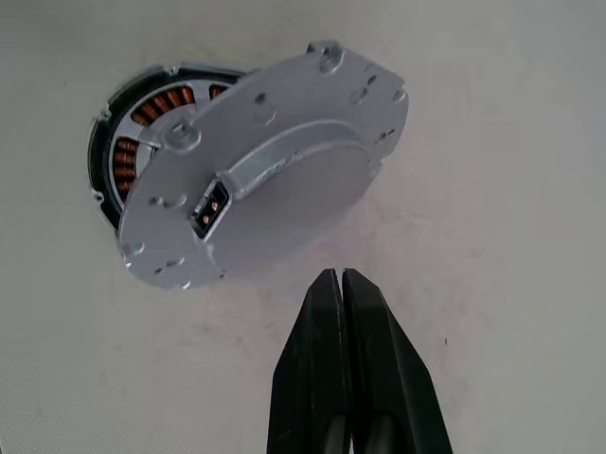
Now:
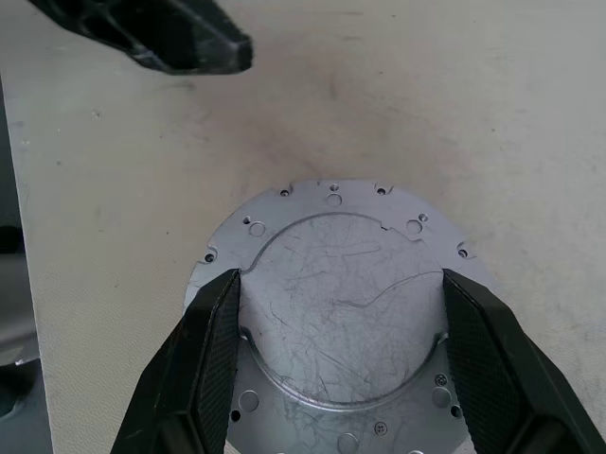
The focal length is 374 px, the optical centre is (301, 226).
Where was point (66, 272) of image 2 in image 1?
out of view
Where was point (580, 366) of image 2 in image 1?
[353, 234]
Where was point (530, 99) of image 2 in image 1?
[382, 45]
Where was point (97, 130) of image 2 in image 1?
out of view
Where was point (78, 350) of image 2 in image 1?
out of view
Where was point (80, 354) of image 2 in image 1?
out of view
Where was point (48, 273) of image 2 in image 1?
out of view
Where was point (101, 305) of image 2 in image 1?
out of view
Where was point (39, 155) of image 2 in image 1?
out of view
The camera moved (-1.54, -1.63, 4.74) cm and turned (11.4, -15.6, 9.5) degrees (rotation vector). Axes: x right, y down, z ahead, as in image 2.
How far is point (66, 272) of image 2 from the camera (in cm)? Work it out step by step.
In image 1: out of view, so can't triangulate
Depth ~ 14.3 cm
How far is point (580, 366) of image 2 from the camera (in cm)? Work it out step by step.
In image 1: (353, 234)
Lens distortion: small
With the camera's turn undone = (353, 234) rotated by (-11.4, 15.6, -9.5) degrees = (473, 295)
Shift in x = 473 - 580 = -107 px
Pixels from centre = 473 - 301 = 172 px
Depth = (focal length * move right - pixels from centre * move ahead) / shift = (374 * (-1.54) - 172 * 4.74) / (-107) = (-575.96 - 815.28) / (-107) = -1391.24 / (-107) = 13.0 cm
